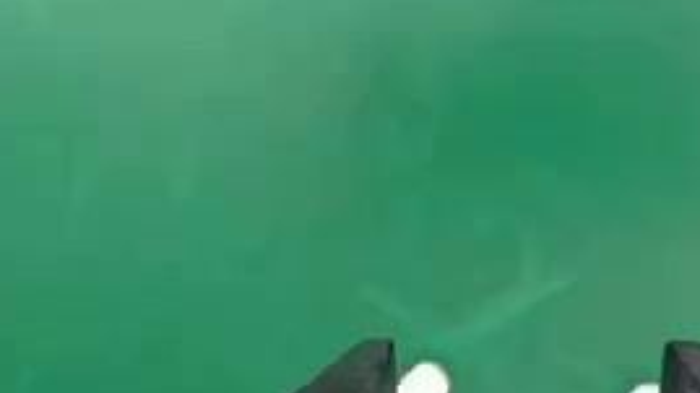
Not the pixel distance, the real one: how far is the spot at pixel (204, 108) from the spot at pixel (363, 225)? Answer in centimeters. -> 4.9 cm or so.
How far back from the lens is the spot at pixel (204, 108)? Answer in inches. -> That's 8.7 in.
